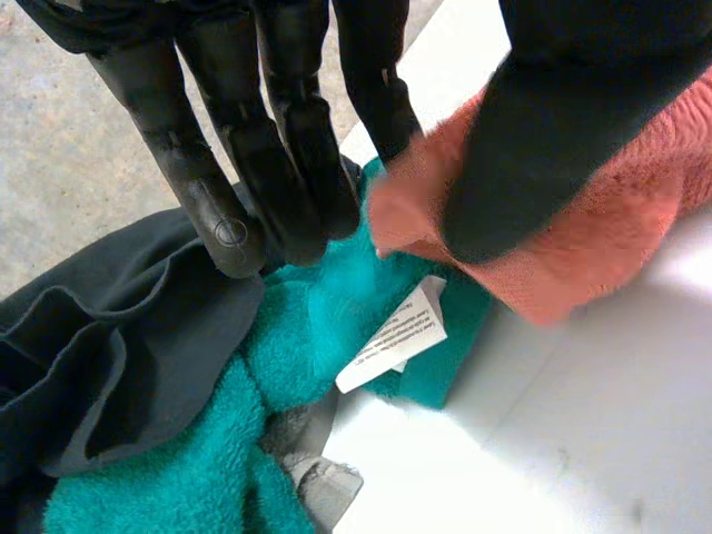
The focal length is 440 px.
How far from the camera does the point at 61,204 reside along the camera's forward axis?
0.572 meters

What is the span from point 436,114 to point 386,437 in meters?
0.292

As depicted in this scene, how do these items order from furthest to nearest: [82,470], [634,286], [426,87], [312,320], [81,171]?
[81,171] → [426,87] → [312,320] → [82,470] → [634,286]

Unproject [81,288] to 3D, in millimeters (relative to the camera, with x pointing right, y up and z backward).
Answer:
(-191, -12, -300)

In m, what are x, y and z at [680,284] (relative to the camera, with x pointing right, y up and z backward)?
(0.104, -0.004, -0.140)

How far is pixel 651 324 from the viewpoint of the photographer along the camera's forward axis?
13.9 cm

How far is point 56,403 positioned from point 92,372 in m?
0.020

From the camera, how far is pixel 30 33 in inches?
20.46

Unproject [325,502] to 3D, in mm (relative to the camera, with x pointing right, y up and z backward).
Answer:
(-15, -106, -199)

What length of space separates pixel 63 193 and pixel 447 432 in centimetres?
60.0

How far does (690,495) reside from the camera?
0.109 m

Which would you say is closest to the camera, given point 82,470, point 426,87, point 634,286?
point 634,286

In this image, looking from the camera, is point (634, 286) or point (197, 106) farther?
point (197, 106)

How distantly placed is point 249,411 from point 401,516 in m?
0.086

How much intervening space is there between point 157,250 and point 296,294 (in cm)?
11.5

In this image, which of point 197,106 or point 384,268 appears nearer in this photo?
point 384,268

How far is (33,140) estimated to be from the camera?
546mm

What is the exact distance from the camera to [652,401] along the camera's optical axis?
0.127 m

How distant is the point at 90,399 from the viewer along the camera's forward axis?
21.2 cm

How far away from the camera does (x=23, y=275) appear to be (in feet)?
1.902

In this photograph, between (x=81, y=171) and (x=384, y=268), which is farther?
(x=81, y=171)

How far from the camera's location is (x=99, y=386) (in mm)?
215
